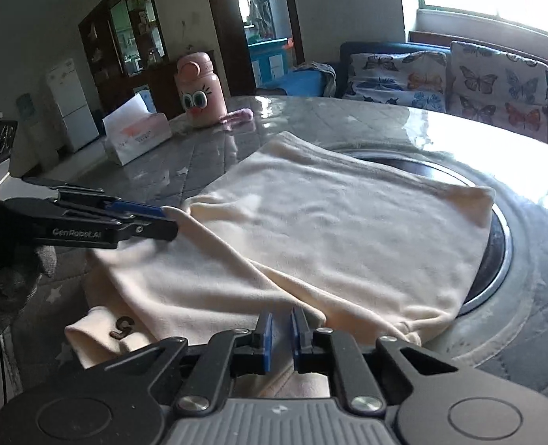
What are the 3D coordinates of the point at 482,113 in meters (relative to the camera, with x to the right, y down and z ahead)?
(1.119, -0.626, 1.227)

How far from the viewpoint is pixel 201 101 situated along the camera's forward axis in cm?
53.2

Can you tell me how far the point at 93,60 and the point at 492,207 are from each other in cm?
531.3

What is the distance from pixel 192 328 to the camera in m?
0.16

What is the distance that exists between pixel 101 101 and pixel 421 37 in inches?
174.63

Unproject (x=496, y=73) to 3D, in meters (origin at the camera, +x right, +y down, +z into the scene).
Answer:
(1.185, -0.846, 1.102)

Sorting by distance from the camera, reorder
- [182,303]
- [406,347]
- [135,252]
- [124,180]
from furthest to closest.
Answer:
[124,180] > [135,252] > [182,303] > [406,347]

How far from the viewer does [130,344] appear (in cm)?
14.9

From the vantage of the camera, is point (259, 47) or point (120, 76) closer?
point (259, 47)

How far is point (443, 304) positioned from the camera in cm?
17.2

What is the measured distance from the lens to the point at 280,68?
11.103ft

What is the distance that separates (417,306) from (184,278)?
6.50 inches

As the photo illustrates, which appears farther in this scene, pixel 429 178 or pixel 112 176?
pixel 112 176

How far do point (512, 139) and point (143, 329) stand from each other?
56.9 centimetres

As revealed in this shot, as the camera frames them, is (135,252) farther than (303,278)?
Yes

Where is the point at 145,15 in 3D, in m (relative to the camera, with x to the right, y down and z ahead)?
(-1.572, -2.588, 2.705)

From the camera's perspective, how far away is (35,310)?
0.770 ft

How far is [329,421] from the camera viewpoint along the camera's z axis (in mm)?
49

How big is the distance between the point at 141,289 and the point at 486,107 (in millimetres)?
1741

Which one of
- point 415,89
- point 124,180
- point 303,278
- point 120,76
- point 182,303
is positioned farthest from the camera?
point 120,76

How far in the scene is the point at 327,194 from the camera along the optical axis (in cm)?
30.1

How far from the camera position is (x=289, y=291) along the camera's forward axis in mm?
179

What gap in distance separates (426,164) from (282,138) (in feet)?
0.63
